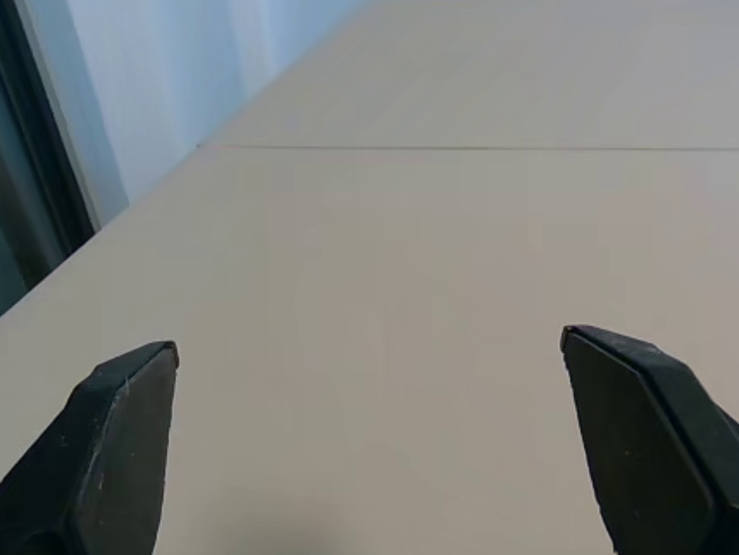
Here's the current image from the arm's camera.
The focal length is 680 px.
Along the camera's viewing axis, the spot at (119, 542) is 8.5 centimetres out.
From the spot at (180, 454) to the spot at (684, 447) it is 21.2 centimetres.
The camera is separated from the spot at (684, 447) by 8.6 centimetres.
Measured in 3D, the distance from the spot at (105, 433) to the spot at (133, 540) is 1.7 centimetres.
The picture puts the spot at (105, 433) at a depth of 8.7 centimetres.
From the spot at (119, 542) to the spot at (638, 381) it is 7.5 centimetres.
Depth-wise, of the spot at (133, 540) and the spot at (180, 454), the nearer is the spot at (133, 540).
